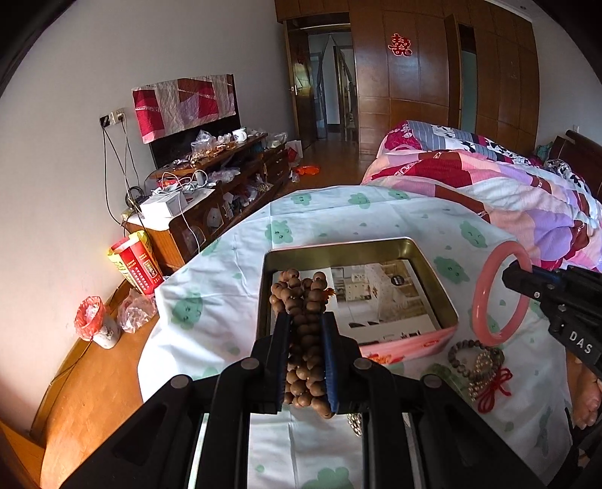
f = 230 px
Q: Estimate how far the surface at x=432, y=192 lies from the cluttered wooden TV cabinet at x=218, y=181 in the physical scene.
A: About 1117 millimetres apart.
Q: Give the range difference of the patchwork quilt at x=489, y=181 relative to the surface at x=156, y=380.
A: 371 millimetres farther.
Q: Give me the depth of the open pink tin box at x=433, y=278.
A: Close to 235 millimetres.
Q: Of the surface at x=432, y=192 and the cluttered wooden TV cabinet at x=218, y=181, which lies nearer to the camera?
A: The surface at x=432, y=192 is closest.
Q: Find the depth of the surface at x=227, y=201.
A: The surface at x=227, y=201 sits about 1408 millimetres away.
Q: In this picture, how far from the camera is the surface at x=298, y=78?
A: 2497 millimetres.
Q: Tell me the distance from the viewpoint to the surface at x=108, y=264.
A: About 994 millimetres.
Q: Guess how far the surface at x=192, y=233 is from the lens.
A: 1070 millimetres.
